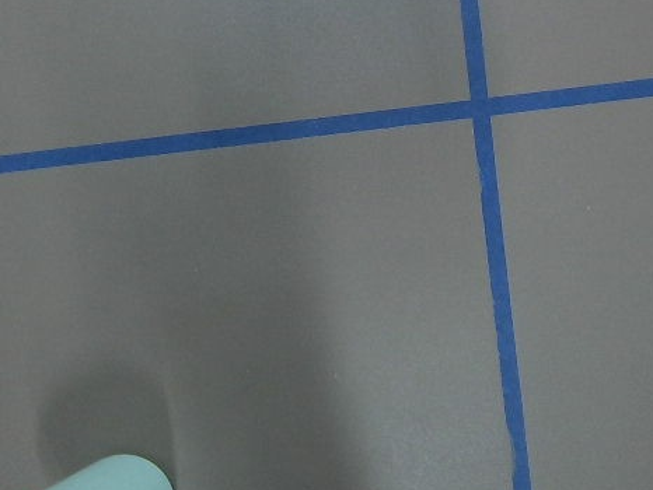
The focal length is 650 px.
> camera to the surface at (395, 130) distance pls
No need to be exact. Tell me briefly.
The camera sees the surface at (395, 130) at a depth of 36 cm.
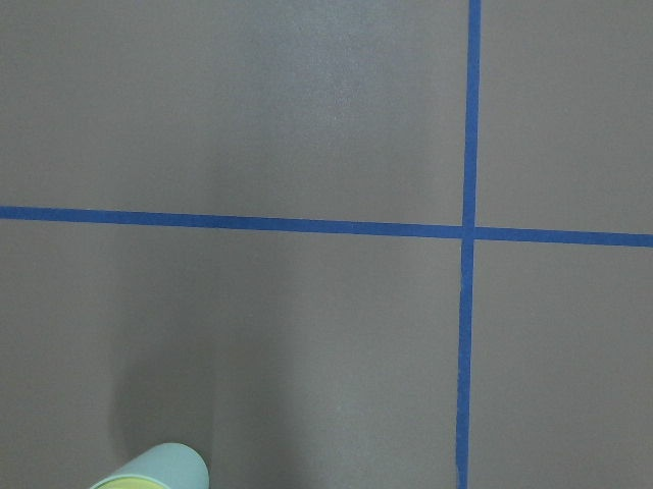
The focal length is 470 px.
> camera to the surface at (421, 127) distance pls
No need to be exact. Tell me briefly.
The camera sees the surface at (421, 127) at a depth of 38 cm.
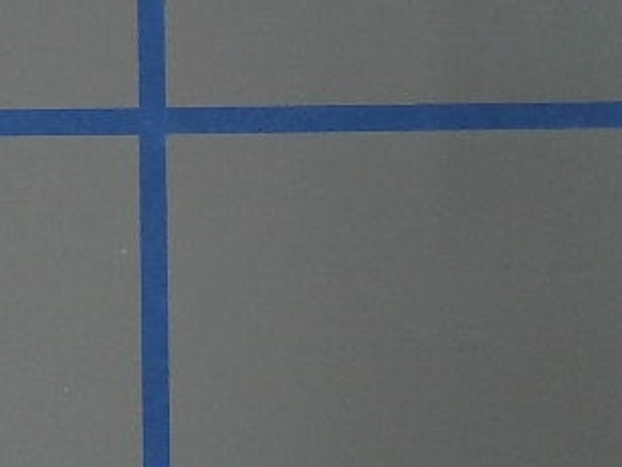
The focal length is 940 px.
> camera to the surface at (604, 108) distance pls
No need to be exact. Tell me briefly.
The camera sees the surface at (604, 108) at a depth of 37 cm.
